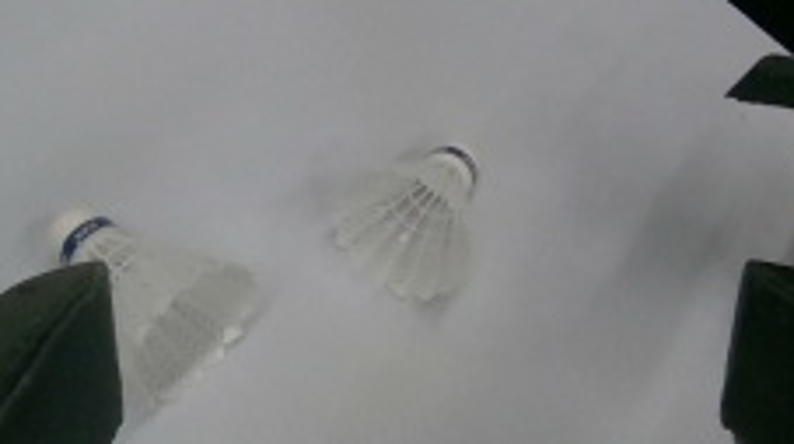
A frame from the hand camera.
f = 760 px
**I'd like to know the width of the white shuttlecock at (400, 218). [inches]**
I'd say 2.4 inches.

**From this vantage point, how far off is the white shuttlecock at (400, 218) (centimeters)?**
The camera is 36.0 centimeters from the white shuttlecock at (400, 218).

